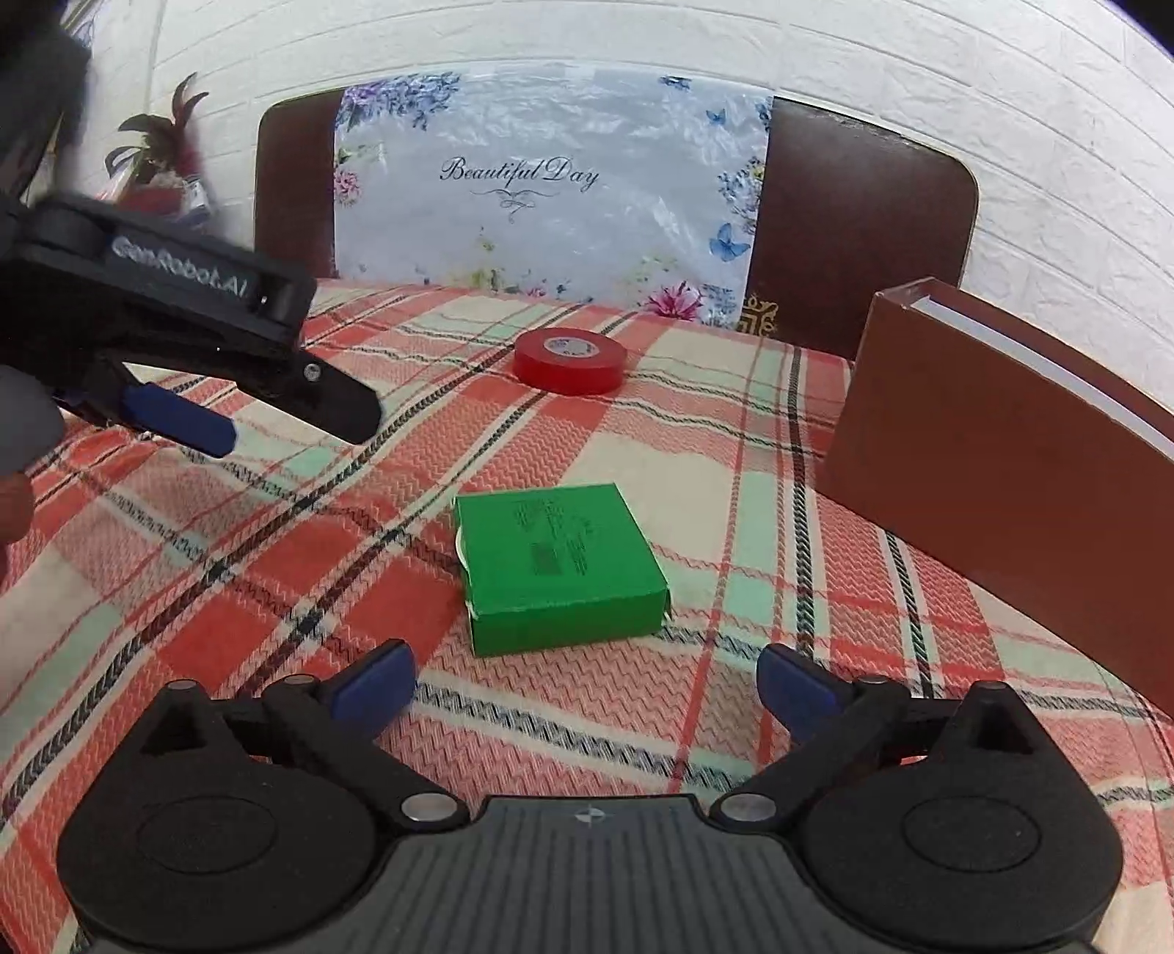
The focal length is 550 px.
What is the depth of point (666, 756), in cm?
13.5
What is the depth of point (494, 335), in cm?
38.3
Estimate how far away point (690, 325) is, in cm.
45.4
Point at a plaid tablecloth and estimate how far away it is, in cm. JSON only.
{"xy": [221, 588], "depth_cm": 15.8}
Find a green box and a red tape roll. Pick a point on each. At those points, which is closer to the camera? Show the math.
Green box: pixel (562, 566), depth ≈ 16.4 cm
Red tape roll: pixel (569, 362), depth ≈ 31.8 cm
Comparison: 16.4 < 31.8
Closer: green box
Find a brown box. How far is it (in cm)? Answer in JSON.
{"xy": [991, 456], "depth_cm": 18.4}
